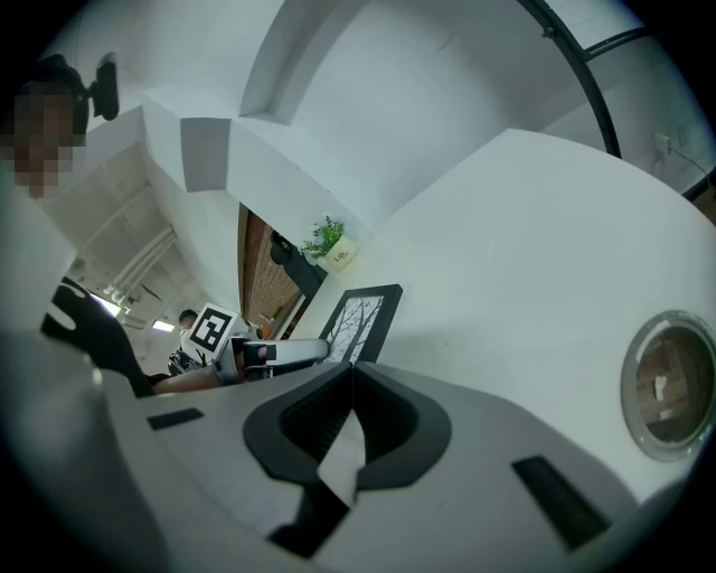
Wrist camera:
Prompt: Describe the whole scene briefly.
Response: A gripper reaches over a white tabletop in a bright, white-walled room. A dark-framed picture and a small potted plant are near it, and another gripper device with a black-and-white square marker is to the left. A person whose face is pixelated is at the upper left.

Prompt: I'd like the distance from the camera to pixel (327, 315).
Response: 0.421 m.

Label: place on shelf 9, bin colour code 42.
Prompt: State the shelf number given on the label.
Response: Shelf 9

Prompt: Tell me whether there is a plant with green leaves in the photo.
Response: Yes, there is a small plant with green leaves.

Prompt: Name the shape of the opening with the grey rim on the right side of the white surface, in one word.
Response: Round

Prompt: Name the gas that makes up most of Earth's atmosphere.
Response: Nitrogen

